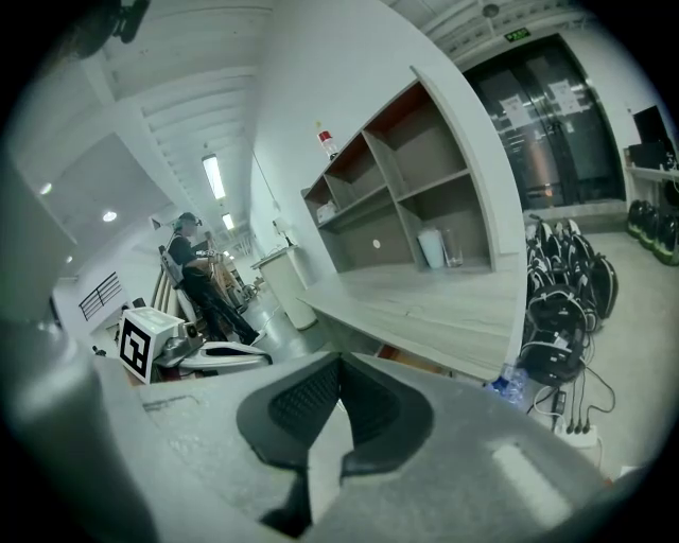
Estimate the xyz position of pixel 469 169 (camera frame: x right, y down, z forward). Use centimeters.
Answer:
(31.1, -25.2, 28.6)

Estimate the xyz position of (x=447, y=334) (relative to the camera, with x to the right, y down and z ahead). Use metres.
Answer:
(0.203, 0.120, 0.263)

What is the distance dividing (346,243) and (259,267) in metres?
0.83

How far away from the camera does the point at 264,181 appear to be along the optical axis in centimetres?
178.2

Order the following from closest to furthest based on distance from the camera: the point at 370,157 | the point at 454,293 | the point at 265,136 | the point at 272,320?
the point at 454,293
the point at 370,157
the point at 265,136
the point at 272,320

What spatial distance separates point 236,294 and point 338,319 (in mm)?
3678

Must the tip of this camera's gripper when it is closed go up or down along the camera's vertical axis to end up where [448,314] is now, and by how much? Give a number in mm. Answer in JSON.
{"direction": "down", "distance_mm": 40}

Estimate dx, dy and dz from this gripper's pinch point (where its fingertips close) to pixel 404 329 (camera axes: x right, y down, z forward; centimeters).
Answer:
(15.0, 7.5, 22.8)

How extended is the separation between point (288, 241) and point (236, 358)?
1751 millimetres

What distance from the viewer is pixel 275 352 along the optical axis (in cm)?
126.8

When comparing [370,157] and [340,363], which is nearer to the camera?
[340,363]

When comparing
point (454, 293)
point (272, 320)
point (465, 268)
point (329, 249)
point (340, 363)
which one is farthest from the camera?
point (272, 320)

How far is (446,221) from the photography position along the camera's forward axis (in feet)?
1.66

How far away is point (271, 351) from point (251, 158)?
8.061 ft

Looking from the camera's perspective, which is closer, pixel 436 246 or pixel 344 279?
pixel 436 246

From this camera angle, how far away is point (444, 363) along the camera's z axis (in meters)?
0.21

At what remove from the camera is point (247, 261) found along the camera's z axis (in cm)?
385.7

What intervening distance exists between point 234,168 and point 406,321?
10.886ft

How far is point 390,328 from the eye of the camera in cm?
36.1

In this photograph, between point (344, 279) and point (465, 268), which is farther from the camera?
point (344, 279)

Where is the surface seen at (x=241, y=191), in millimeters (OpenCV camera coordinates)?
(-2183, -1773, 2933)

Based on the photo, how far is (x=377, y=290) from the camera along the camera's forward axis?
1.932ft

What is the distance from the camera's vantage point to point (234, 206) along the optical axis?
3341mm

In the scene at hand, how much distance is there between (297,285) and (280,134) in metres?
1.34

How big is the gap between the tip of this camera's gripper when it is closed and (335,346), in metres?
1.07

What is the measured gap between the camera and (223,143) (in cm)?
157.5

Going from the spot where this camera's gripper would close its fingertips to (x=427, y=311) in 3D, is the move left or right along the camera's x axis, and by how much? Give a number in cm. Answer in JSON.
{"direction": "right", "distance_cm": 21.3}
